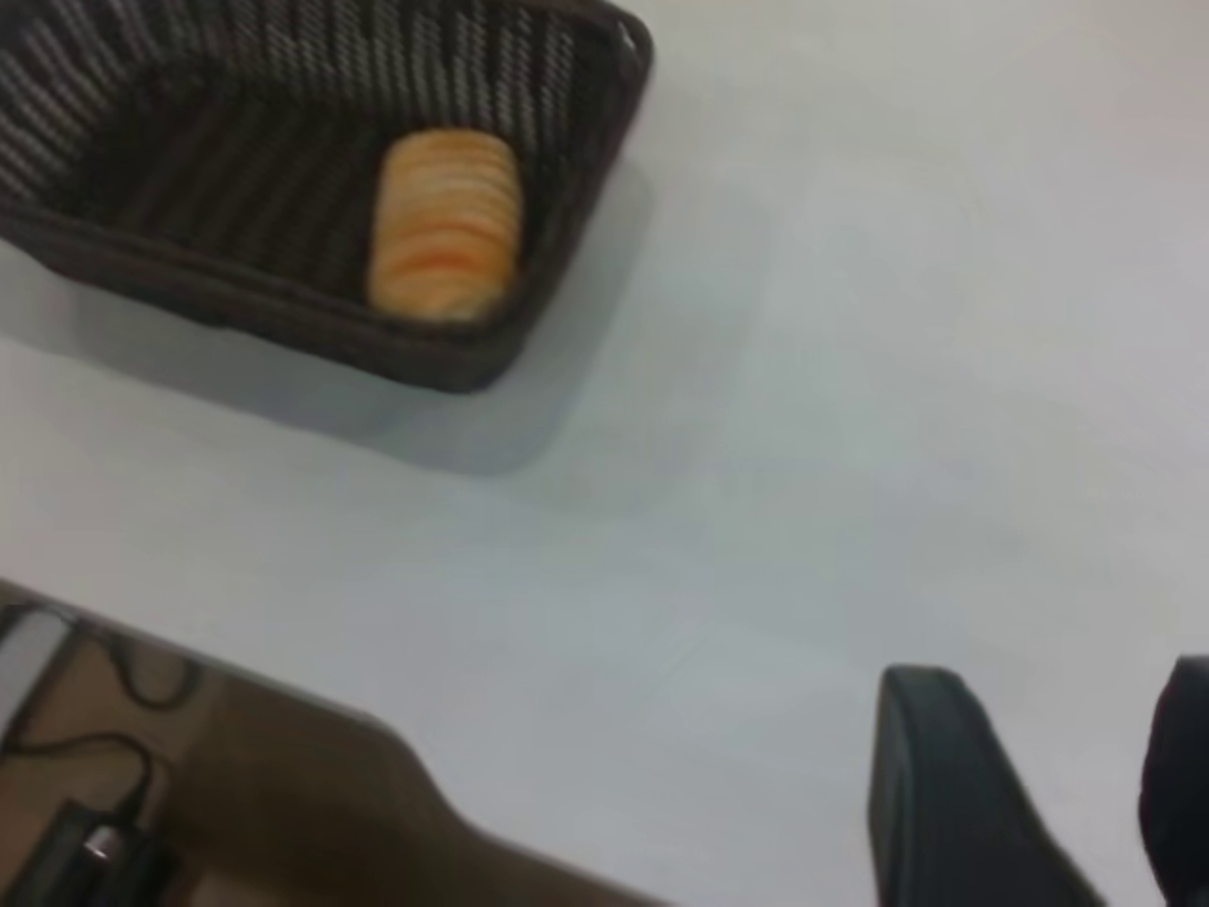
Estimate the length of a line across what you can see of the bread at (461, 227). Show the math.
Actual span ≈ 6.5 cm
Opposite edges: (373, 218), (519, 233)
Span in pixels = √((519 − 373)² + (233 − 218)²) = 147 px
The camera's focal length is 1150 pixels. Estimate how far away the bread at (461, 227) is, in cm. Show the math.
Depth = focal length × actual span ÷ span in pixels = 1150 × 6.5 ÷ 147 = 50.9 cm
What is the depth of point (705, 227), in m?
0.572
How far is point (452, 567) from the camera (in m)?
0.484
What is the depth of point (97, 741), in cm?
140.7
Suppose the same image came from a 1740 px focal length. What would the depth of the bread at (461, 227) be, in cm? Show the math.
Depth = focal length × actual span ÷ span in pixels = 1740 × 6.5 ÷ 147 = 76.9 cm
